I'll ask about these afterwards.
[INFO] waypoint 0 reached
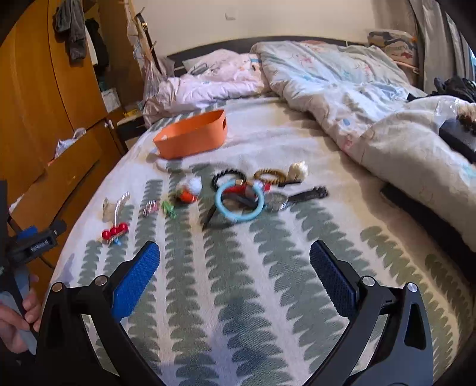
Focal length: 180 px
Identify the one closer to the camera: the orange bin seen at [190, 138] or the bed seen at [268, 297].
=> the bed
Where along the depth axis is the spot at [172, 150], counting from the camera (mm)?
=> 448 mm
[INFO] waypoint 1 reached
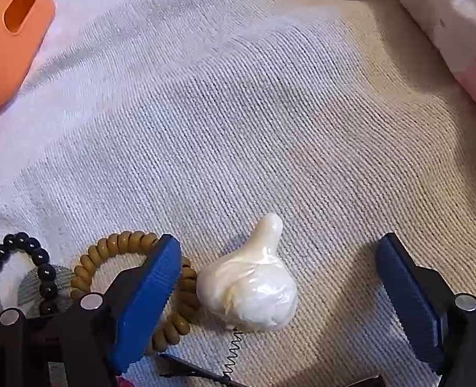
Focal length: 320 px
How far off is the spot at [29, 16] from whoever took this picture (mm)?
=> 183 mm
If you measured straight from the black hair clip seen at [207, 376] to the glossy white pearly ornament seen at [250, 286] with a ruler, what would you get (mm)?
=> 44 mm
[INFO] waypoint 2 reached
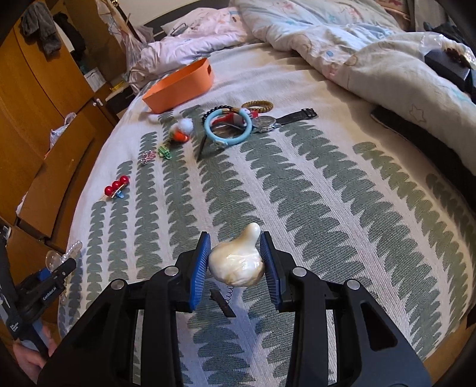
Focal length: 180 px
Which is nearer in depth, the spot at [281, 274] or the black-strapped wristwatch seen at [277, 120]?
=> the spot at [281, 274]
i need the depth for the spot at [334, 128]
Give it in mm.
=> 223 mm
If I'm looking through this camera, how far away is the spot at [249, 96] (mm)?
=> 332 mm
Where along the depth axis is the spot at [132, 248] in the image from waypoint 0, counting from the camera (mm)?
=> 260 mm
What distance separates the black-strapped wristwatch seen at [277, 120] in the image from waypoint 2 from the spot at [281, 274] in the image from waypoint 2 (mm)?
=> 231 mm
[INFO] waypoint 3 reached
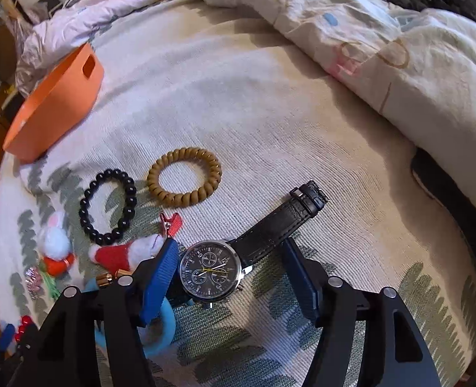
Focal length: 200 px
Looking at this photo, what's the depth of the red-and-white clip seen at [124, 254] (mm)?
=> 103 mm
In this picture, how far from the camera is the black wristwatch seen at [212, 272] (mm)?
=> 99 mm
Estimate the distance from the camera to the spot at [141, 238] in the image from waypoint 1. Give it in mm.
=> 130 mm
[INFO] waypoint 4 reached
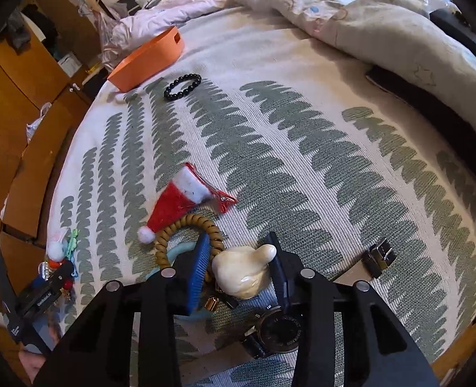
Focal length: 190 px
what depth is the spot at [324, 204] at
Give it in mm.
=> 123 mm
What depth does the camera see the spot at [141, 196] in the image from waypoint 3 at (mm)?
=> 143 mm
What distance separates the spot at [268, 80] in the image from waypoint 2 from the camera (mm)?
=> 340 mm
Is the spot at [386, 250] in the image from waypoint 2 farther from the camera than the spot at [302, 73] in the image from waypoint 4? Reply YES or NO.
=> NO
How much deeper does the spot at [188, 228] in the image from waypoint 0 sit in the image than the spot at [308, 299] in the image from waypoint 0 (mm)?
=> 122 mm
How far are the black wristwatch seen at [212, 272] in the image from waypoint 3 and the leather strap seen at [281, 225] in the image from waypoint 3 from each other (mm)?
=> 49 mm
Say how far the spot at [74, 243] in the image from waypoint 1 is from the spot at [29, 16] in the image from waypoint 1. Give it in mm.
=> 190 mm
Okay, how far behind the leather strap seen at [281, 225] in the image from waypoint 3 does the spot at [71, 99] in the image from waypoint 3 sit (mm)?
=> 41 mm
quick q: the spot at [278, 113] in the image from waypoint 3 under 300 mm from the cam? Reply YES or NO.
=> YES
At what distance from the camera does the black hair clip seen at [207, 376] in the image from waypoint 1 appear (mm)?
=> 103 mm
